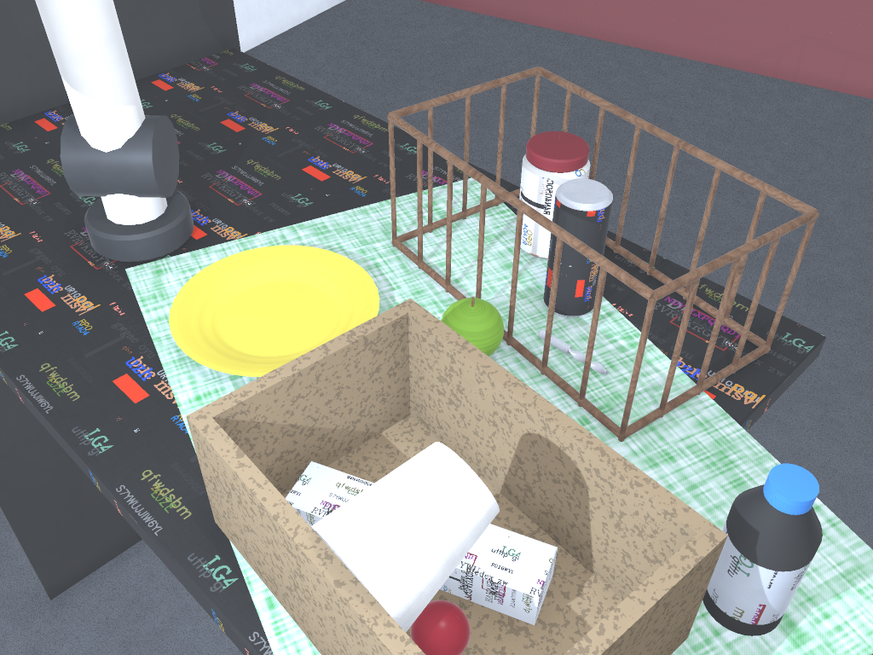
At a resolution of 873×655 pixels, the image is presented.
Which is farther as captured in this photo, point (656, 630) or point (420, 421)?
point (420, 421)

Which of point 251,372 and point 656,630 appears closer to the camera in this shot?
point 656,630

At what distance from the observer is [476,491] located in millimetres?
488

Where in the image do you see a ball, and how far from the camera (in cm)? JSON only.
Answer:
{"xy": [442, 629], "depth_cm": 53.9}

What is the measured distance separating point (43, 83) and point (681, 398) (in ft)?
3.168

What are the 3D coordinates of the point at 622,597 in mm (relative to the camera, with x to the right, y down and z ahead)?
(133, 193, 597)

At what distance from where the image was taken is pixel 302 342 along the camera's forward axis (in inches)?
31.71

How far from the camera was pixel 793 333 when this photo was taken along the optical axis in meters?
0.828

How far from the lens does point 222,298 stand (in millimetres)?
852

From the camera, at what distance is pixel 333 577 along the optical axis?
478mm

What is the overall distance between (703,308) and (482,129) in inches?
95.77

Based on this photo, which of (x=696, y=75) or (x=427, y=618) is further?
(x=696, y=75)

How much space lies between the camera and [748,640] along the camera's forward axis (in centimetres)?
57.9

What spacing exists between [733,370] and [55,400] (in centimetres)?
62.0

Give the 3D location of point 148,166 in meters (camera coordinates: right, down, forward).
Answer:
(-0.292, -0.163, 0.846)

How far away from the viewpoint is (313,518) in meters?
0.614

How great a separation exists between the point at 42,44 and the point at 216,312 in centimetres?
57.6

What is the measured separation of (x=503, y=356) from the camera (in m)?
0.798
